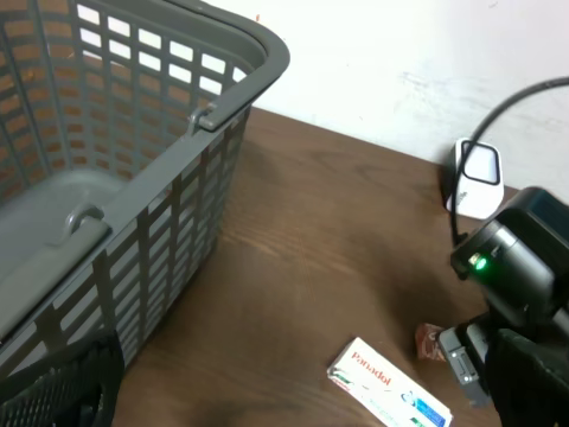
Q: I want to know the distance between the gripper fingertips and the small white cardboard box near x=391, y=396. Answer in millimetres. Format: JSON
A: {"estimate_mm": 349}
